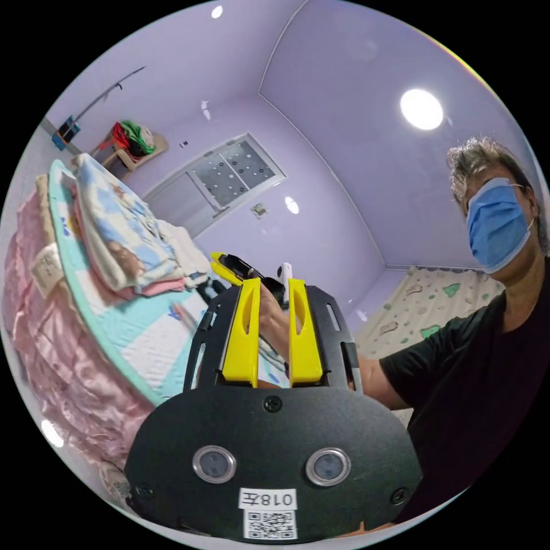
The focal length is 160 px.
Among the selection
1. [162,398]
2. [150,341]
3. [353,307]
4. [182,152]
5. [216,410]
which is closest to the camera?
[216,410]

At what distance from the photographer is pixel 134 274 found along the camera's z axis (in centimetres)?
32.5

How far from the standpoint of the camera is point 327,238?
2.73 m

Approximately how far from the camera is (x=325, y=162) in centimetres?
260.5

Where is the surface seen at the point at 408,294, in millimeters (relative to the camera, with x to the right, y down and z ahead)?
(2281, 264, 2257)

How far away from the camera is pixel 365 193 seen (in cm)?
249.7

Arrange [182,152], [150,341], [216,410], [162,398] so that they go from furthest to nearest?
[182,152] > [150,341] > [162,398] > [216,410]

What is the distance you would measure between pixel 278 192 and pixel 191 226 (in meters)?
1.49

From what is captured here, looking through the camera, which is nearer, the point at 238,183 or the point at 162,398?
the point at 162,398

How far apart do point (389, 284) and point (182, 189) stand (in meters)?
4.20

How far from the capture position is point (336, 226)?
9.057 ft

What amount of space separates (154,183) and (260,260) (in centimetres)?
228.2

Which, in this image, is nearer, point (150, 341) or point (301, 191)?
point (150, 341)

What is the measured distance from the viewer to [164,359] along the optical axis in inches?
13.18

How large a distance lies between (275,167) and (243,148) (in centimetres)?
67.7

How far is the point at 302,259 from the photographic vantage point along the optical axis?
264.9cm

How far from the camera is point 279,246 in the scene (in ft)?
8.31

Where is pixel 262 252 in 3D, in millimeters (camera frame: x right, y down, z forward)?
(-239, -417, 2478)

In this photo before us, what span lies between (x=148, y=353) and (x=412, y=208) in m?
3.23

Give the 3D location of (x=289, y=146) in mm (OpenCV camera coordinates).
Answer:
(217, -2470, 2385)

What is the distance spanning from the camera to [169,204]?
80.00 inches

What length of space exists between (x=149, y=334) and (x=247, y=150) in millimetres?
3010

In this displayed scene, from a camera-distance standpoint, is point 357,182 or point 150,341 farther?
point 357,182
